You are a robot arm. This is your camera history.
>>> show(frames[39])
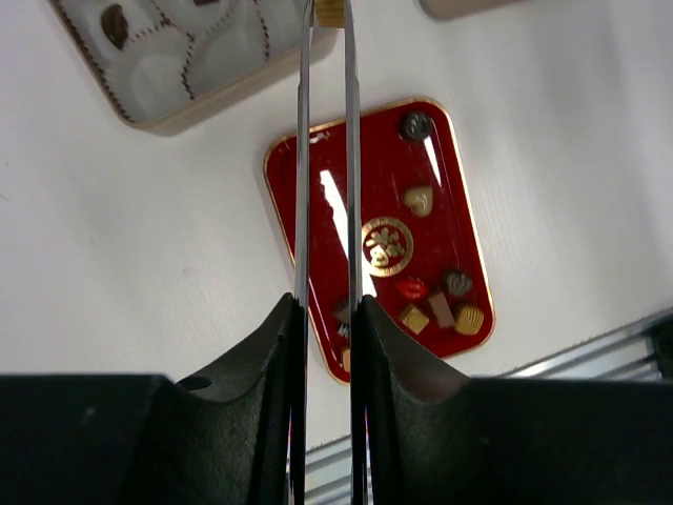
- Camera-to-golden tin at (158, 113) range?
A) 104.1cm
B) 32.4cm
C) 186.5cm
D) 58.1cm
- B
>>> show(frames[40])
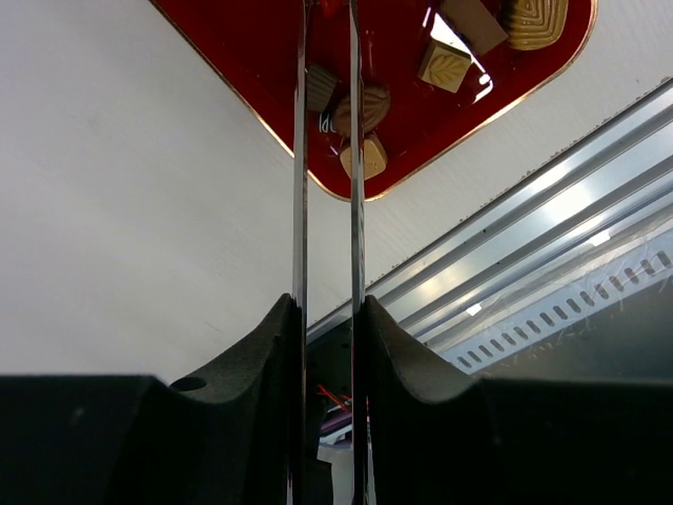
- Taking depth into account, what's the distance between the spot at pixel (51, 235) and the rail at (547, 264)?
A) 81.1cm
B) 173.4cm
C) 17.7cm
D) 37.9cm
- D
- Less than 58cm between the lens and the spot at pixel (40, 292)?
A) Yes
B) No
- A
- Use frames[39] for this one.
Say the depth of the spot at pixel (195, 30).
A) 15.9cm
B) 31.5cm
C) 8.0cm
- B
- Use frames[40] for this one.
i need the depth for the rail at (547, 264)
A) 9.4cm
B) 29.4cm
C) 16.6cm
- B
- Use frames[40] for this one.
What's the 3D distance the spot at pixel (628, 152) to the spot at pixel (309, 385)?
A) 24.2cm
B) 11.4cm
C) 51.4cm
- A
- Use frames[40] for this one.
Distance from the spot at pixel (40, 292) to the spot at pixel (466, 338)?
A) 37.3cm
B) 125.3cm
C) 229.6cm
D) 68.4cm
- A
